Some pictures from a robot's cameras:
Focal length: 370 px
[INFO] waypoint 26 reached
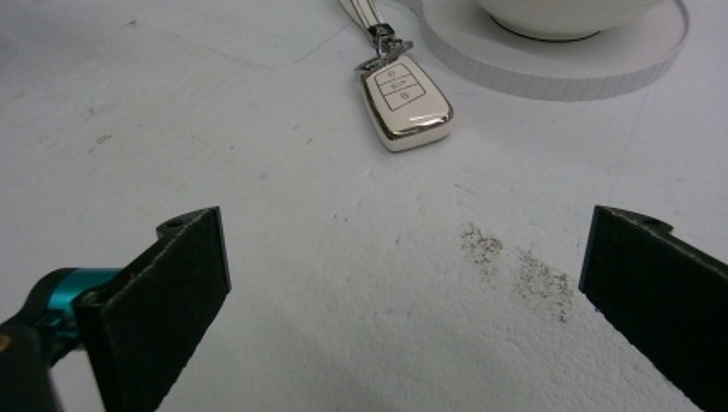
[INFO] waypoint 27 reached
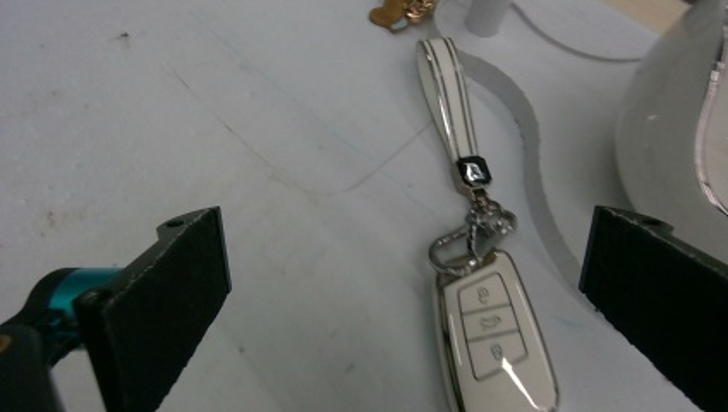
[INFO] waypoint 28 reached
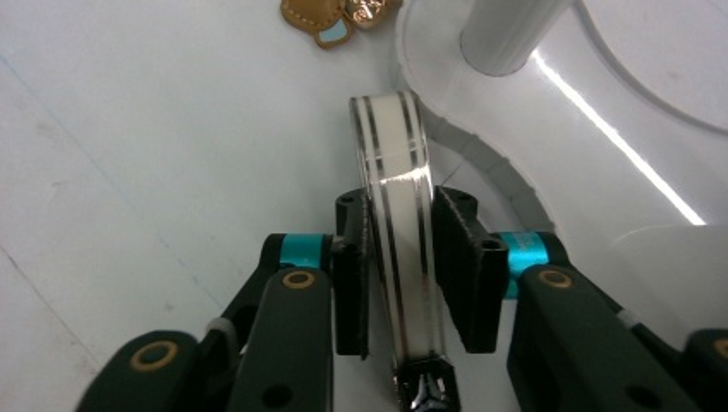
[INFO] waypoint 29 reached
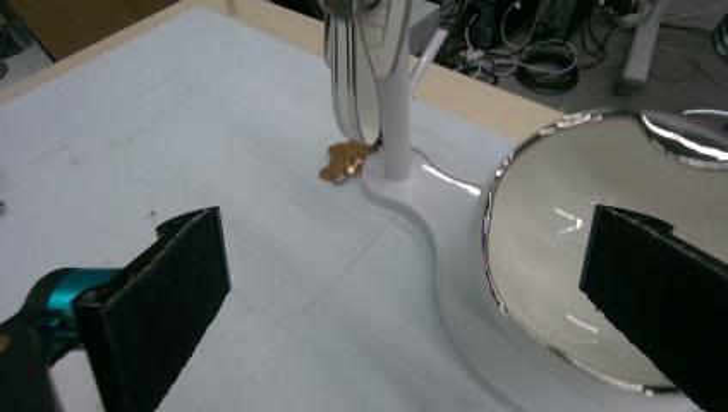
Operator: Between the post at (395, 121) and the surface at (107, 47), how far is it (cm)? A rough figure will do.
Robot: About 51 cm.
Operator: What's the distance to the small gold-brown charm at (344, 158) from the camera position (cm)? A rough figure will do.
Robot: About 31 cm.
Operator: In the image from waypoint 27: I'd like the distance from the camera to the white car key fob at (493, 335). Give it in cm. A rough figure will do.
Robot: About 14 cm.
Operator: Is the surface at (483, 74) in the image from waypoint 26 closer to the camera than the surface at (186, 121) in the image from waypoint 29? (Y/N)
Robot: Y.
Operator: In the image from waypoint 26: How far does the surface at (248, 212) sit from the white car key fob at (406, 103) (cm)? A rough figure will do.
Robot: About 10 cm.
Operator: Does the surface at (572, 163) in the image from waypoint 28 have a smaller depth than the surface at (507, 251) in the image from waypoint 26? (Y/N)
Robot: Y.
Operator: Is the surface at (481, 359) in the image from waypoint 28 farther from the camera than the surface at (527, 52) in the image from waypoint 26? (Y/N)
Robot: N.
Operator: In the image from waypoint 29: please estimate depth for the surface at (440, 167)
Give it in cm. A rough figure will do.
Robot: About 30 cm.
